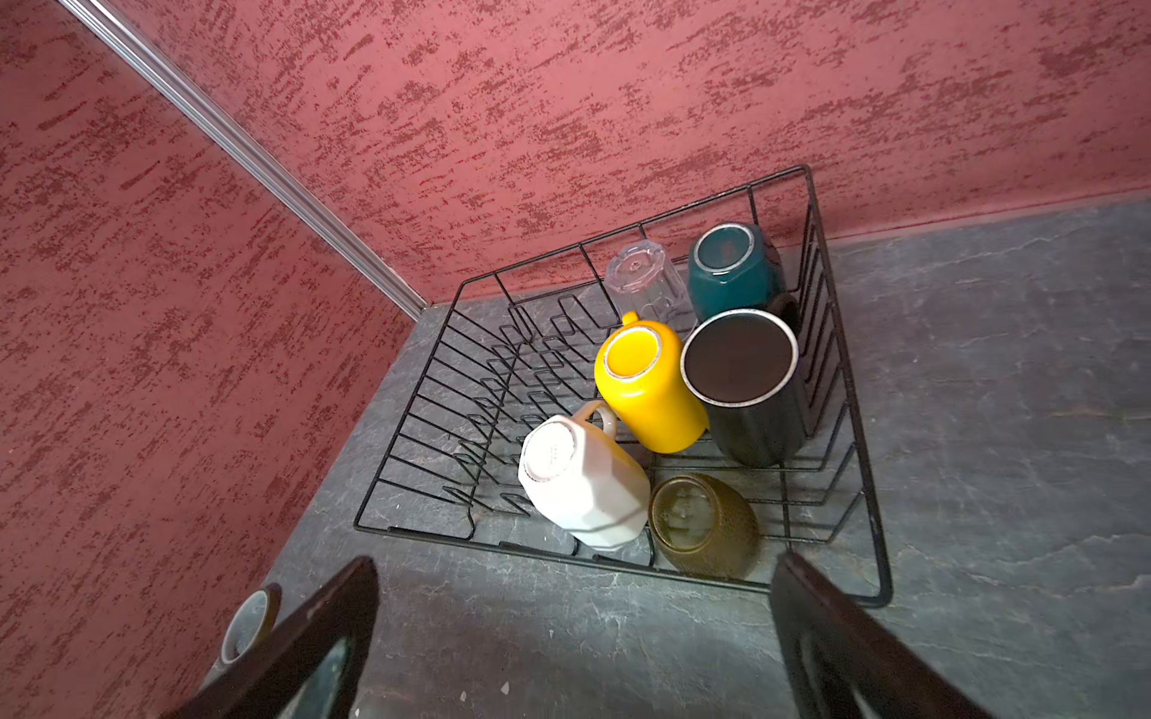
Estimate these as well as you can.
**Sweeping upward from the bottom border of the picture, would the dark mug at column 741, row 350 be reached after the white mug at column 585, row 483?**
yes

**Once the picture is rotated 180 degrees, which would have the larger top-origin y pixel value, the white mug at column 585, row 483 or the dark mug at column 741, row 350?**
the dark mug

